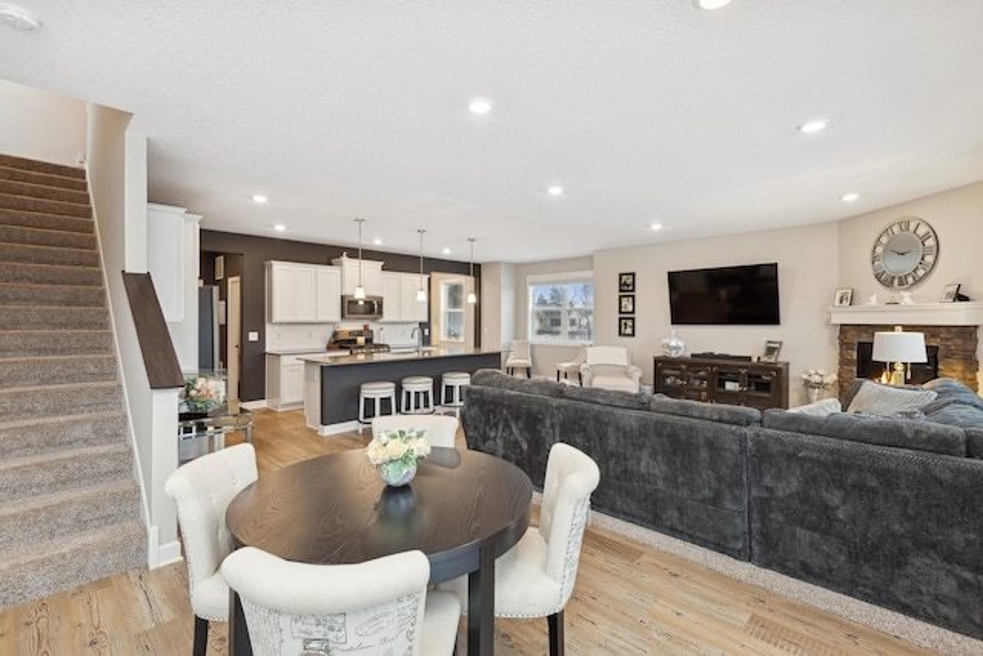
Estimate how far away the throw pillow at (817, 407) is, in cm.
293.0
